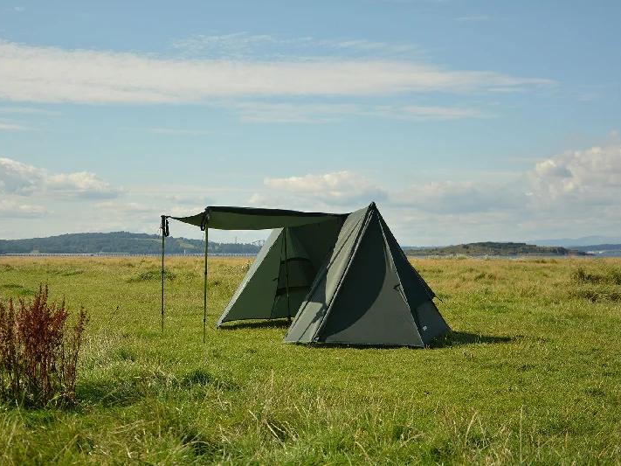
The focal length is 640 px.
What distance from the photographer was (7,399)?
640 centimetres

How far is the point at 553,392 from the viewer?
28.1 feet

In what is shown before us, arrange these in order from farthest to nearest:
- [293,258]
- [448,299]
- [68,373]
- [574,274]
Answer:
[574,274] → [448,299] → [293,258] → [68,373]

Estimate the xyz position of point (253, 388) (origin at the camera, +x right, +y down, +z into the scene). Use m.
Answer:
(-0.63, 1.71, 7.02)

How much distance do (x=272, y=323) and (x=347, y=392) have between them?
7561mm

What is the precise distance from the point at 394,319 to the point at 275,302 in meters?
4.30

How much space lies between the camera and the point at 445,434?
5.65 metres

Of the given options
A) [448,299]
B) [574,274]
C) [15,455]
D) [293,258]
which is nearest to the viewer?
[15,455]

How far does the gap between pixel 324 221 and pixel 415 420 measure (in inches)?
329

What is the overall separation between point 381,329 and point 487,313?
5641 millimetres

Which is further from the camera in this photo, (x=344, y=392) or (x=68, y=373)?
(x=344, y=392)

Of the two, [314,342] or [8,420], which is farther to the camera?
[314,342]

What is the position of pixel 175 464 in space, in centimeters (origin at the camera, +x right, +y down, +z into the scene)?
(-103, 176, 483)

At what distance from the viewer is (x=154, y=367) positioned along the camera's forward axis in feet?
26.6

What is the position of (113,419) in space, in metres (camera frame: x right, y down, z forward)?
(-1.85, 1.76, 6.01)

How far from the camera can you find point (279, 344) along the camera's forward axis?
12.3m

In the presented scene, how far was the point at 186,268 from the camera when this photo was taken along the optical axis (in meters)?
35.7

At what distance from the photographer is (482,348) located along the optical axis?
38.0 ft

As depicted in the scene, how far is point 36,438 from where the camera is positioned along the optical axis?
5301mm

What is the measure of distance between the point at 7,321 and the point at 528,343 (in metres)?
9.16

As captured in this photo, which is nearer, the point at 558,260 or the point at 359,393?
the point at 359,393

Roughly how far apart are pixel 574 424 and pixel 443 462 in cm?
270

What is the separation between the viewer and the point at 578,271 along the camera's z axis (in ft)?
79.3
